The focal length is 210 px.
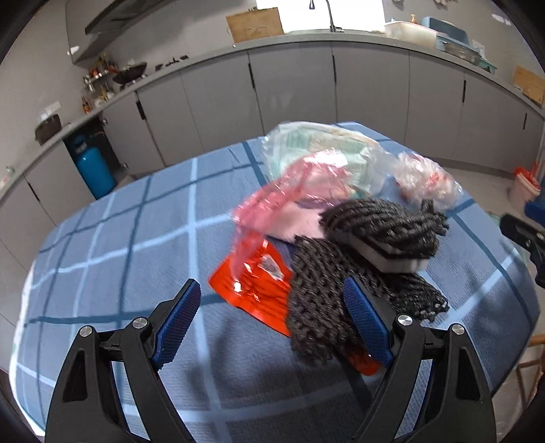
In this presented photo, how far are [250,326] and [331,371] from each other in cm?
7.4

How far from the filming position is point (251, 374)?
0.126 m

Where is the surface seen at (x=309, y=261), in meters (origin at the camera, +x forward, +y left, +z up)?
(0.150, -0.029, -0.027)

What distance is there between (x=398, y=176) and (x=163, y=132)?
1448mm

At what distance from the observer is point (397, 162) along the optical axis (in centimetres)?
20.3

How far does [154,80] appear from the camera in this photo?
931mm

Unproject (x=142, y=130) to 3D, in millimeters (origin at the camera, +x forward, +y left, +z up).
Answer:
(1195, 914, 672)

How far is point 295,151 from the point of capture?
0.245 m

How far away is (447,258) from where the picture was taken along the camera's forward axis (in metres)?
0.160

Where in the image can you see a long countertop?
(306, 37)

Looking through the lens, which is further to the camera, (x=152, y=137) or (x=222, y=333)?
(x=152, y=137)

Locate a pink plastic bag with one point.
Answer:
[292,197]

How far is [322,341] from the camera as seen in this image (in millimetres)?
109

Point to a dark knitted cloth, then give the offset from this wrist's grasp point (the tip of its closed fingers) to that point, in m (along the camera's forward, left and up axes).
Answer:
(326, 306), offset (-0.010, -0.036, -0.017)

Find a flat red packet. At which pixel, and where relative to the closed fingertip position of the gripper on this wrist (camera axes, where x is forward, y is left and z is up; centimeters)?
(252, 290), offset (3.9, 1.5, -2.1)

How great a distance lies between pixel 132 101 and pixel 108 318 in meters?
1.484

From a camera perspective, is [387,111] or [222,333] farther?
[387,111]

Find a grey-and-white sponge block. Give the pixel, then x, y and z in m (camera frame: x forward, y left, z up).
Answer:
[391, 256], at (0.117, -0.077, -0.020)

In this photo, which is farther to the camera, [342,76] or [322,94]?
[322,94]

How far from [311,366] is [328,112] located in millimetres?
1148

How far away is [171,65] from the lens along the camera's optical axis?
2.820 feet

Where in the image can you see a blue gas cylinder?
[90,167]

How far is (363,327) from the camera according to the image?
0.081 metres
